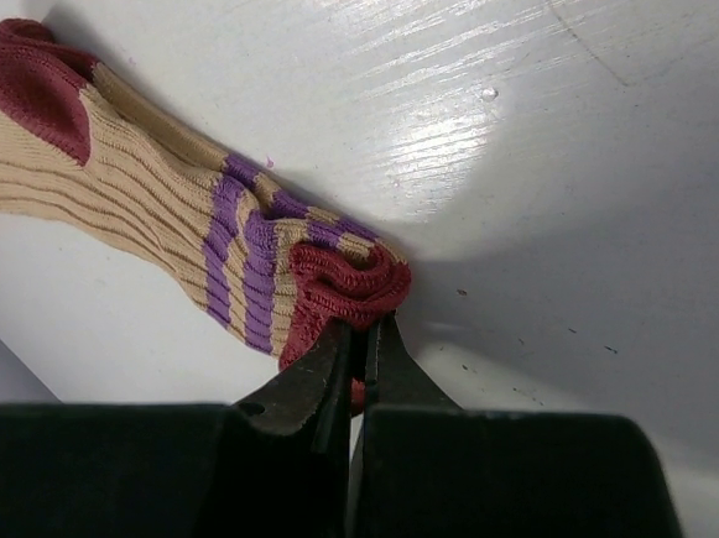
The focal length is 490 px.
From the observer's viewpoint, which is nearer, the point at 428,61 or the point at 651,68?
the point at 651,68

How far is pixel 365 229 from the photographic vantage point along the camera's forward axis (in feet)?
0.450

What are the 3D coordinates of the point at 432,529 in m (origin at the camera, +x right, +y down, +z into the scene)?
(0.004, 0.016, 0.029)

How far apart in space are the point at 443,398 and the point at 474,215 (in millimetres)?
51

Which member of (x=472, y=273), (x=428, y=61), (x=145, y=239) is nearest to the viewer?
(x=428, y=61)

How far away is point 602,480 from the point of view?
0.098 ft

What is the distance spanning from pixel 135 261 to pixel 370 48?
183mm

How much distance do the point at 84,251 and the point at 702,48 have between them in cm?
28.8

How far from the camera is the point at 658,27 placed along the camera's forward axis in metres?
0.074

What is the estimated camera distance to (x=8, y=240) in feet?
1.112

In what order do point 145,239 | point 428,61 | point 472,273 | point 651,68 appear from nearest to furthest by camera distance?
point 651,68, point 428,61, point 472,273, point 145,239

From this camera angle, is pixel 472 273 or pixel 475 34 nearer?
pixel 475 34

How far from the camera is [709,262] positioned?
9.1cm

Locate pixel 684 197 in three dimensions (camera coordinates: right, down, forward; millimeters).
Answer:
(61, -13, 87)

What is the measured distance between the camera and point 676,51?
0.243ft

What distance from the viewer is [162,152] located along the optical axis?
0.153 metres

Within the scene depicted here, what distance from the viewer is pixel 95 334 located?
0.366m

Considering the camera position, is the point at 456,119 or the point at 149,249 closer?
the point at 456,119

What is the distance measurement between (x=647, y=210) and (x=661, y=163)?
0.034 ft

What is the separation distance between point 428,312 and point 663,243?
6.8 cm

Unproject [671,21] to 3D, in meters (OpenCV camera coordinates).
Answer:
(0.049, -0.039, 0.072)

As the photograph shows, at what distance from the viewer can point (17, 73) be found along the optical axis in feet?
0.504

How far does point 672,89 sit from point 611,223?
29 mm
